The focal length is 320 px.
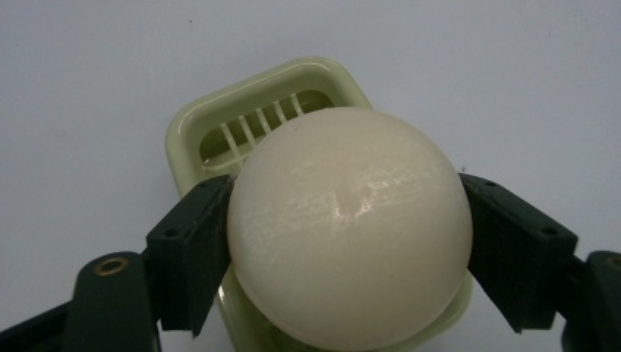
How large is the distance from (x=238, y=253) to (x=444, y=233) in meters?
0.050

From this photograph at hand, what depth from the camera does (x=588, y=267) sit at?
2.45 inches

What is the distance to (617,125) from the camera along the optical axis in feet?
0.525

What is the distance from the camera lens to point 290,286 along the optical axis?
0.071 metres

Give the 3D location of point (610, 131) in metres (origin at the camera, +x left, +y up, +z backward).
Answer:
(-0.152, 0.022, -0.159)

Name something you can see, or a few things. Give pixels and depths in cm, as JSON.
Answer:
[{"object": "egg", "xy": [349, 223], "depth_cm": 7.1}, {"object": "slicer", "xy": [191, 123], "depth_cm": 13.4}]

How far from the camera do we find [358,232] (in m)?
0.071

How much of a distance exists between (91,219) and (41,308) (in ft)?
0.135

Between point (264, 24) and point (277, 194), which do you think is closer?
point (277, 194)

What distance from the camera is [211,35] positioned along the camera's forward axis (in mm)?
190

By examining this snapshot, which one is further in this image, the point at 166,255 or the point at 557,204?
the point at 557,204

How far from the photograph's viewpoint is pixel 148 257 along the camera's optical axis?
6.6 centimetres

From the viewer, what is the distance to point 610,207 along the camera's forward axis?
14.5cm

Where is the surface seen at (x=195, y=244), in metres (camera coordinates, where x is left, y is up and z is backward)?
(0.025, -0.015, -0.069)

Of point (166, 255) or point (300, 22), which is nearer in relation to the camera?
point (166, 255)

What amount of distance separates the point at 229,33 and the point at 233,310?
158 mm

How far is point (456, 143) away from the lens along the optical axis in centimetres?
16.0

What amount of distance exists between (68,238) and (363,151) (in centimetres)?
14.9
